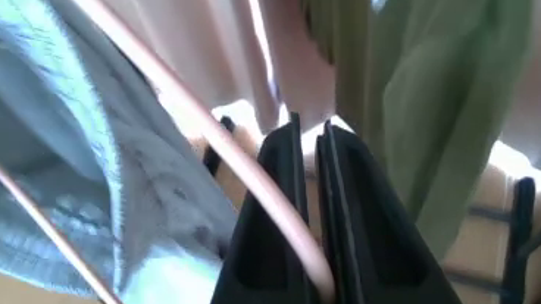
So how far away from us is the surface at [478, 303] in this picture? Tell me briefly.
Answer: Its depth is about 0.970m.
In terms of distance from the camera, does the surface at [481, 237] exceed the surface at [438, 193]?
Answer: yep
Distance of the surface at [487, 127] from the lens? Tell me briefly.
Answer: It's 0.326m away.
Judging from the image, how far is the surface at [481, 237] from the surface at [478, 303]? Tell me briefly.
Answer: It's about 0.139m.
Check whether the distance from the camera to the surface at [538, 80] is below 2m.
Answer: yep
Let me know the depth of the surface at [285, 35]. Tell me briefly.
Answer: It's roughly 0.861m from the lens.
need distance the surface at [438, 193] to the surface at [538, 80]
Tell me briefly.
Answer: It's about 0.562m.
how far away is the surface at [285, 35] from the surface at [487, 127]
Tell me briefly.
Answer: 0.581m
